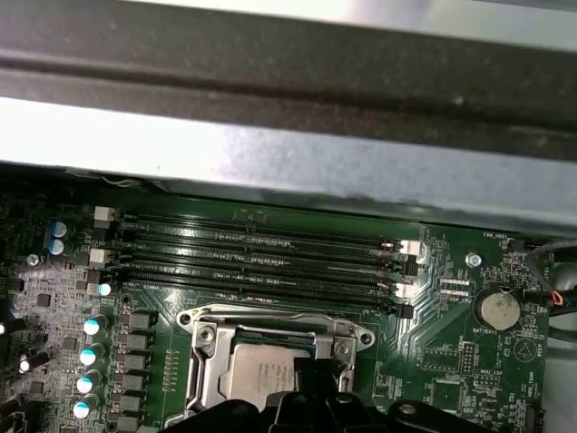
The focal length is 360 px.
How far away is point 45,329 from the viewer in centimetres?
18.4

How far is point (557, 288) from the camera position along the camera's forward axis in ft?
0.664

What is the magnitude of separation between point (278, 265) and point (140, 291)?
0.242ft

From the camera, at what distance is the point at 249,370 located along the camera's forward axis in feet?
0.580

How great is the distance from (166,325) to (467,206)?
0.580 feet

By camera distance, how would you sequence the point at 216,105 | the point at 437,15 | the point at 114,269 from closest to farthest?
the point at 216,105 → the point at 114,269 → the point at 437,15

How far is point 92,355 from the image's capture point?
175 millimetres

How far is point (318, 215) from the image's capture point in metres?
0.186

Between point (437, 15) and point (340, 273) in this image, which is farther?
point (437, 15)

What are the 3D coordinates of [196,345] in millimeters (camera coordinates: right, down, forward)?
(-46, 65, 179)

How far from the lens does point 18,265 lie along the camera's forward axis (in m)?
0.185

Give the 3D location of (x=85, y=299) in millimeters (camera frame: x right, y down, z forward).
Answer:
(-106, 43, 185)

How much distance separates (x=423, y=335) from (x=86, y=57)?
19.1 cm

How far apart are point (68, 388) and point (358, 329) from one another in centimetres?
15.4

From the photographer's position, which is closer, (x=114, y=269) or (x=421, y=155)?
(x=421, y=155)

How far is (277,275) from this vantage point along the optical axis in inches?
7.27

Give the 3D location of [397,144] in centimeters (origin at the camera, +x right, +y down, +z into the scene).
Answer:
(1.2, -0.8, 3.9)

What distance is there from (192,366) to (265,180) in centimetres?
16.7

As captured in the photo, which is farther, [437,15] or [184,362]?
[437,15]

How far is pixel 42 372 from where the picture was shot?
0.597 feet

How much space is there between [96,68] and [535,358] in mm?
230

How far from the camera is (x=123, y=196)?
186 mm

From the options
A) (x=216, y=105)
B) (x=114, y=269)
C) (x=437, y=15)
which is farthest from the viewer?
(x=437, y=15)
